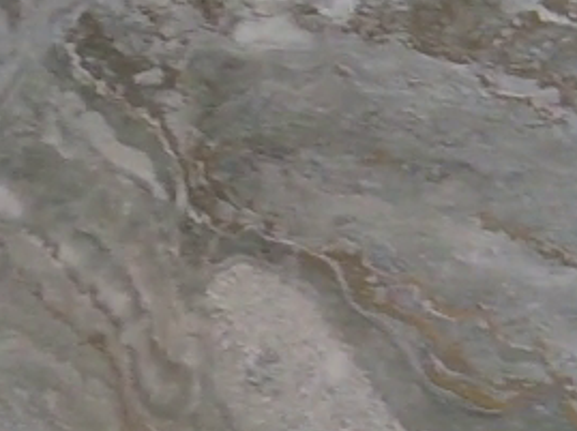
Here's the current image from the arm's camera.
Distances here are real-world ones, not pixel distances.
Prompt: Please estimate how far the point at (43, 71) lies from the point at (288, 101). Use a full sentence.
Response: A straight line from the point at (43, 71) to the point at (288, 101) would be 14.8 cm long.

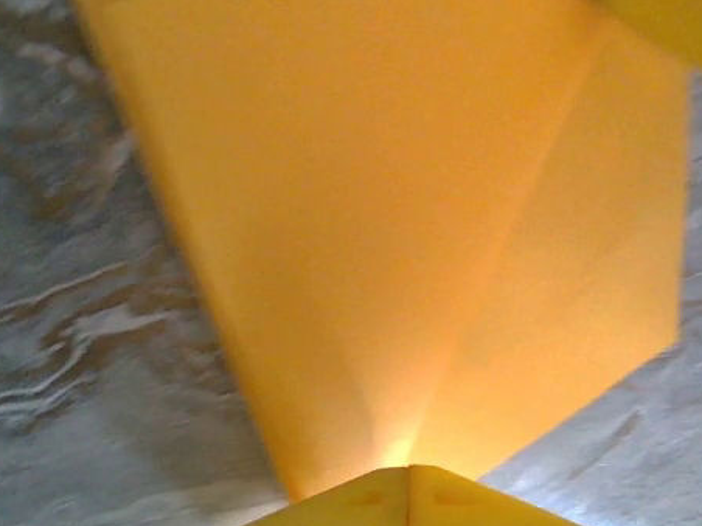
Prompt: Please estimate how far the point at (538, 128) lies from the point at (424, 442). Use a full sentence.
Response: A straight line from the point at (538, 128) to the point at (424, 442) would be 5.8 cm long.

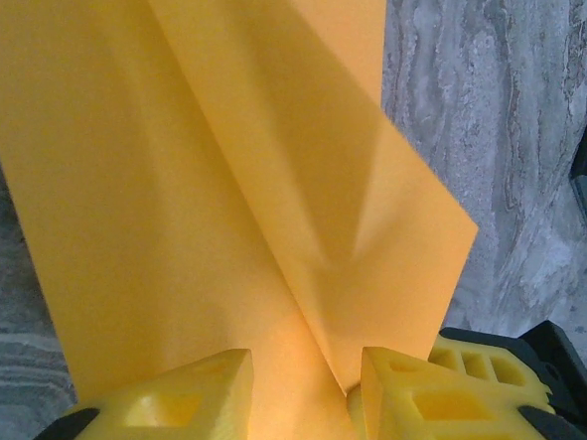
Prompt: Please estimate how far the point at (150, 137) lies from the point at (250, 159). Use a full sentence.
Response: A straight line from the point at (150, 137) to the point at (250, 159) would be 2.4 cm long.

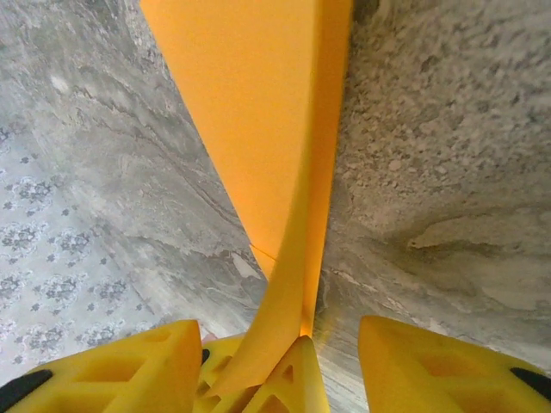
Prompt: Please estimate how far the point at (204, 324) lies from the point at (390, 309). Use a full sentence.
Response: A straight line from the point at (204, 324) to the point at (390, 309) would be 28.5 cm long.

